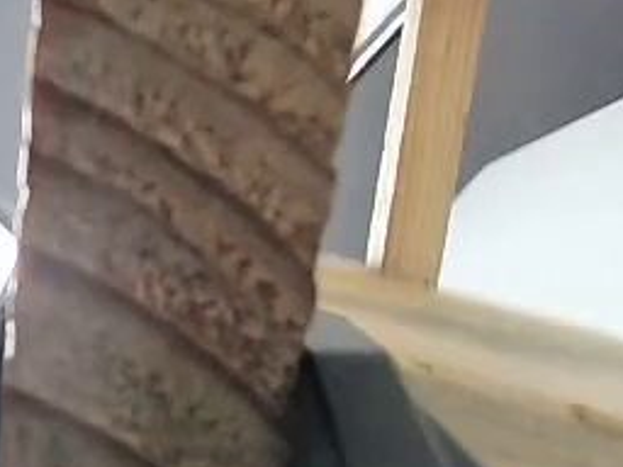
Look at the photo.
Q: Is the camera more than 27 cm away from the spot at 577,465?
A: Nope
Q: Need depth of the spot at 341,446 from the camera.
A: It's 0.066 m away.
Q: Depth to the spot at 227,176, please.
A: Estimated at 0.073 m.
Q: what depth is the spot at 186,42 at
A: 0.073 m or so.
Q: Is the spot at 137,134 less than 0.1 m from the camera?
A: Yep
